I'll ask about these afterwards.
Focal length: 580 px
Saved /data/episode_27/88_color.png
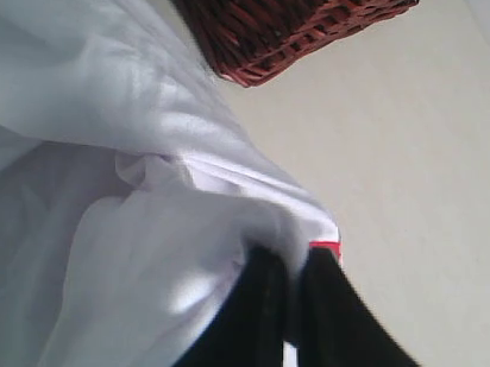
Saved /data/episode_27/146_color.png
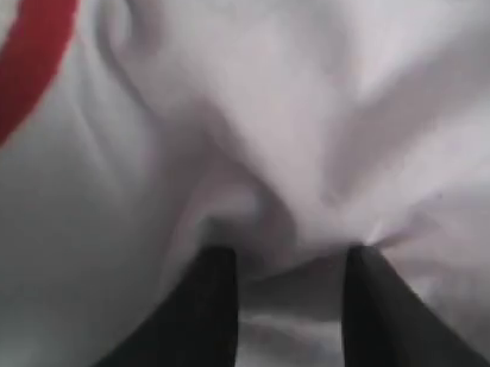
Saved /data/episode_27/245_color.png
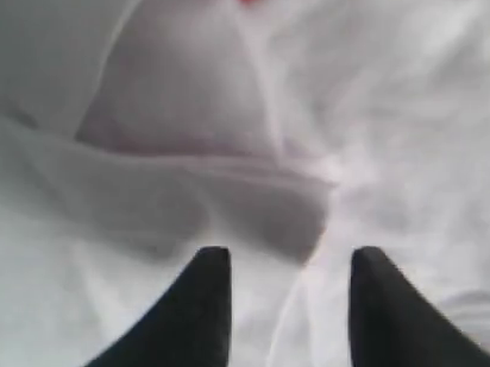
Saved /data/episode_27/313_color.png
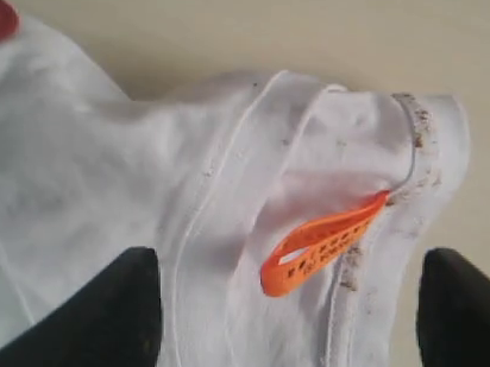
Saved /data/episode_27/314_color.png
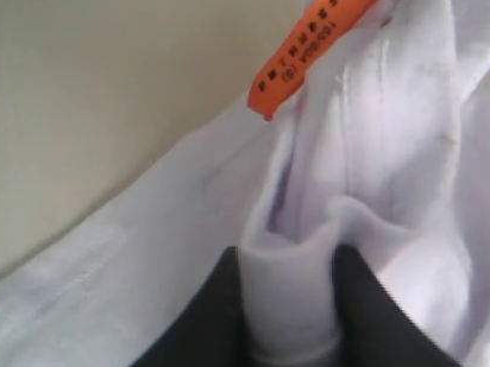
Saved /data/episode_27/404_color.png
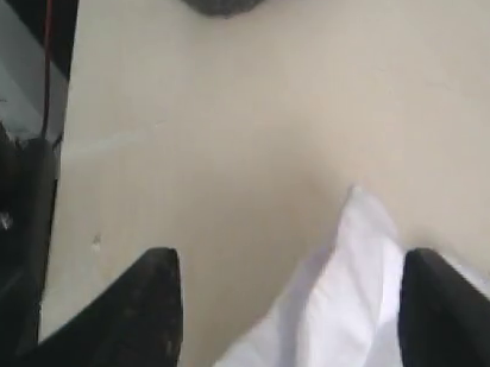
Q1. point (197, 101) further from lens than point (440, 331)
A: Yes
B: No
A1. A

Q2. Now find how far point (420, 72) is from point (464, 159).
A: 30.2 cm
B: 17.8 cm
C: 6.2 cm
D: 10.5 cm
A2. D

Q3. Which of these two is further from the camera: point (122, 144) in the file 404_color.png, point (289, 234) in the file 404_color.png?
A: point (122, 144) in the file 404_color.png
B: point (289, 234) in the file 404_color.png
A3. A

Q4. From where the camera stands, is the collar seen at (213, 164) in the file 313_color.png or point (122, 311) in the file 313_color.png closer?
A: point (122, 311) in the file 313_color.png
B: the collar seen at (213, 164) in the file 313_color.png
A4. A

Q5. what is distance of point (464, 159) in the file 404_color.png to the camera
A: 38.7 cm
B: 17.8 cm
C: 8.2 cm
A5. A

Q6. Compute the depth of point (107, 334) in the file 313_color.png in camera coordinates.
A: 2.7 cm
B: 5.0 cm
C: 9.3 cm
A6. C

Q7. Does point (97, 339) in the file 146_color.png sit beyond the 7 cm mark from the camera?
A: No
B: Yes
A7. B

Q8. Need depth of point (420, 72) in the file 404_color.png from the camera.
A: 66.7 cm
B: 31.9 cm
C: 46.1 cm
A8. C

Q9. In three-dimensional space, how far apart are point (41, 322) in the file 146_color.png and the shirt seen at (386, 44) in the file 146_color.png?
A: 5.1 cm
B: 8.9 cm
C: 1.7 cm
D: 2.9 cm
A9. B

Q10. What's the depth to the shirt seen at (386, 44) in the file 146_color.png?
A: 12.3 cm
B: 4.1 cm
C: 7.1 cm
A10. A

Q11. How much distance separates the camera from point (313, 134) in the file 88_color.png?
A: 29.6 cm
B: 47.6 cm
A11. B

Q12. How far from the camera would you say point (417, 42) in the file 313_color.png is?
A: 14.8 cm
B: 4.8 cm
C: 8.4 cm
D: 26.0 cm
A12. D

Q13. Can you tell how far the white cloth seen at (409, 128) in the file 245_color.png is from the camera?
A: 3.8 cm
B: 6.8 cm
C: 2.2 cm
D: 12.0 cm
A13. D

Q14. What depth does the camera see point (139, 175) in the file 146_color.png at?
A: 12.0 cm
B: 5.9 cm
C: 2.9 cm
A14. A

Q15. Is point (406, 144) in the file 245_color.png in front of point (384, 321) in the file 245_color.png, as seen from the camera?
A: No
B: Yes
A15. A

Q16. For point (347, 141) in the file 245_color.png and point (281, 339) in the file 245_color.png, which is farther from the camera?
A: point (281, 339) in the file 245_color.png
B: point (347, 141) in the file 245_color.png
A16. A

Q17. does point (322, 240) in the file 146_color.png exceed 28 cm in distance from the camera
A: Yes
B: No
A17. B

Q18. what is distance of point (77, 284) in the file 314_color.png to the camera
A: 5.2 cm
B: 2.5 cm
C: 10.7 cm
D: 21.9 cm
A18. D

